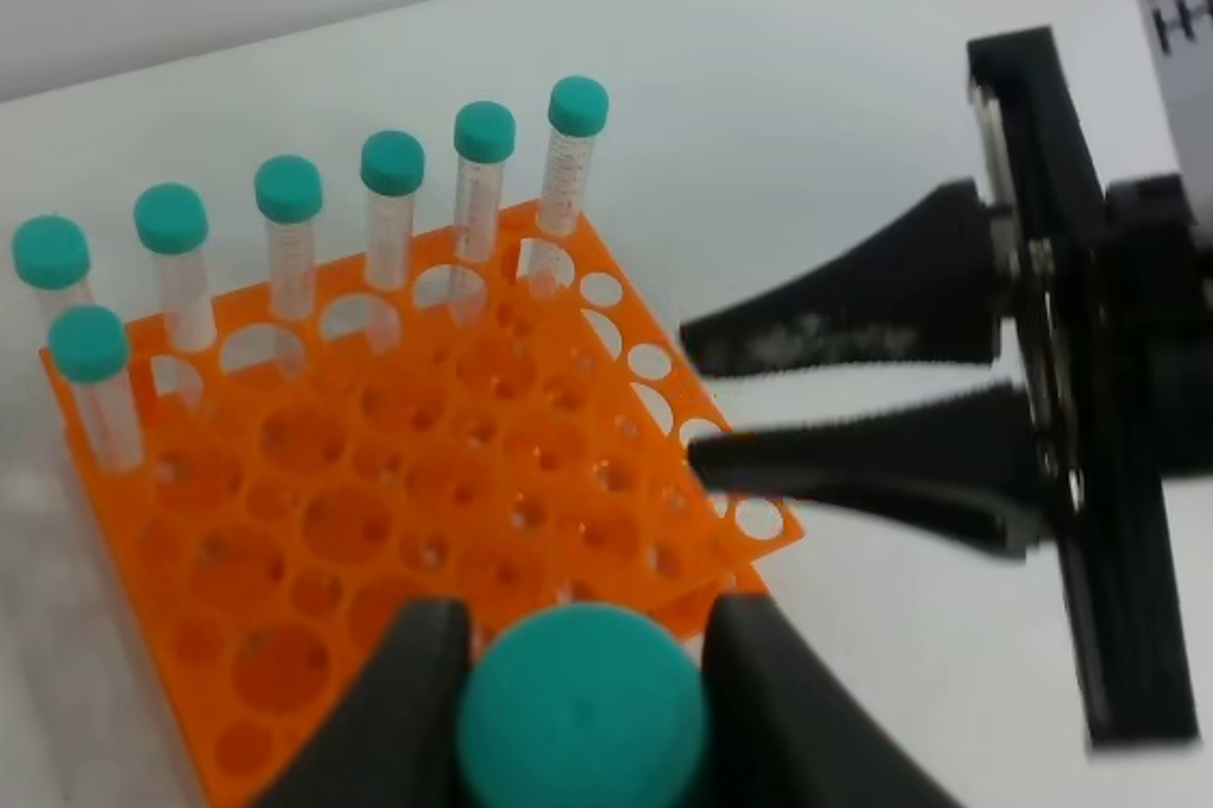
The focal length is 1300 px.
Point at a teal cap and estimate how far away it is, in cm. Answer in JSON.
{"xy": [581, 727], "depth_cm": 10.1}
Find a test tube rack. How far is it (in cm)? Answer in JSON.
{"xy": [491, 460], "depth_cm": 45.0}
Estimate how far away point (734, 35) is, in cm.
65.7
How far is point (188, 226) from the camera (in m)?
0.383
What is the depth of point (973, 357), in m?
0.298
